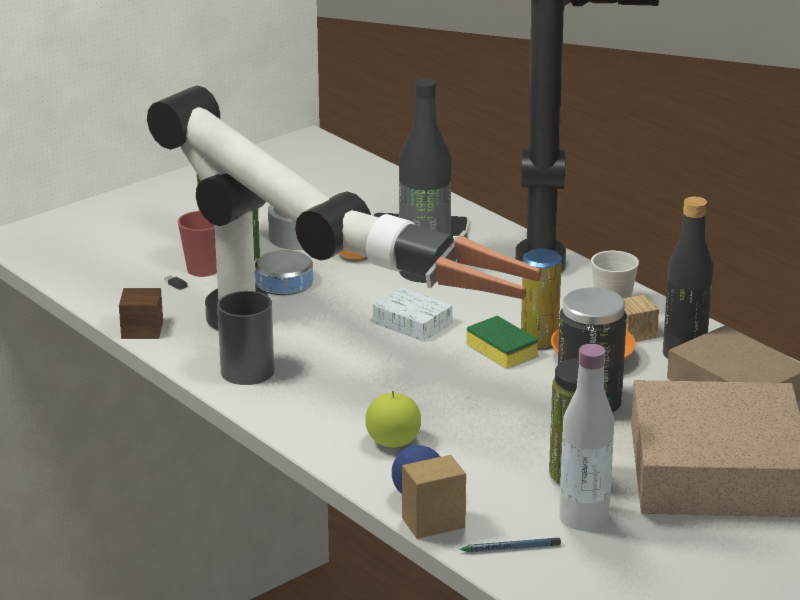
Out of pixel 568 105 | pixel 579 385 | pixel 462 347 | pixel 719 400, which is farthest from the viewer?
pixel 568 105

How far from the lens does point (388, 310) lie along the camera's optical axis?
2860 millimetres

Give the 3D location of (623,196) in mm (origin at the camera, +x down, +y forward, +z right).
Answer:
(-276, 5427, 596)

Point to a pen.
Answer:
[512,545]

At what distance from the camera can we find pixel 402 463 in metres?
2.459

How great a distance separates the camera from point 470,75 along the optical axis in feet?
20.317

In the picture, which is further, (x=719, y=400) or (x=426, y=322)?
(x=426, y=322)

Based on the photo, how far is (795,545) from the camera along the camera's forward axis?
2.403 m

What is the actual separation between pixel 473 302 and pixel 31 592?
1.040 m

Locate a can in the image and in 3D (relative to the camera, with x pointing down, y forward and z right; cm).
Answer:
(284, 272), at (-4.0, 295.0, -16.7)

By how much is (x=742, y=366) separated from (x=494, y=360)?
33.8 cm

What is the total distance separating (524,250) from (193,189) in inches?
23.41

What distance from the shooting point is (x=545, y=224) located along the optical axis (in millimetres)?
2981

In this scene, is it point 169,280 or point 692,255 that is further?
point 169,280

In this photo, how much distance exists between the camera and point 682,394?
8.452 feet

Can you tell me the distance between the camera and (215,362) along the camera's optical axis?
109.81 inches

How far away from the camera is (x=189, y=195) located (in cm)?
326.5

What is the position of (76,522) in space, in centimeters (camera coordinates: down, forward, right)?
(38.2, 349.2, -55.5)

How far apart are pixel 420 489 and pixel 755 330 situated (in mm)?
2528
